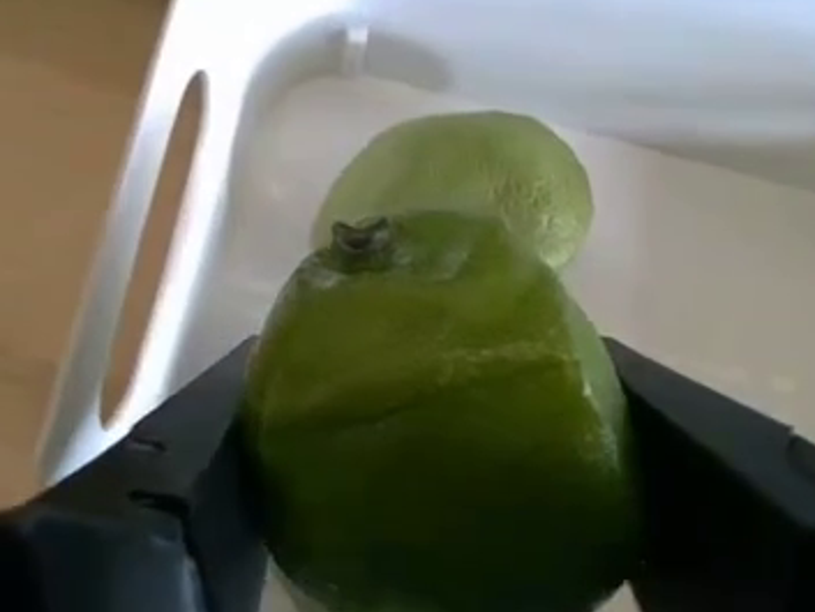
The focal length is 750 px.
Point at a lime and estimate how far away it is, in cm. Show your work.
Position in the image: (435, 407)
Endpoints: (256, 474), (625, 413)
Size in pixels = sqrt((625 - 256)^2 + (474 - 413)^2) = 374 px
Physical size: about 3.8 cm
Depth = focal length * physical size / size in pixels = 750 * 3.8 / 374 = 7.6 cm
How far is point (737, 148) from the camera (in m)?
0.179
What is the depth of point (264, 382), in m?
0.078
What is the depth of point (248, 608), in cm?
8.2
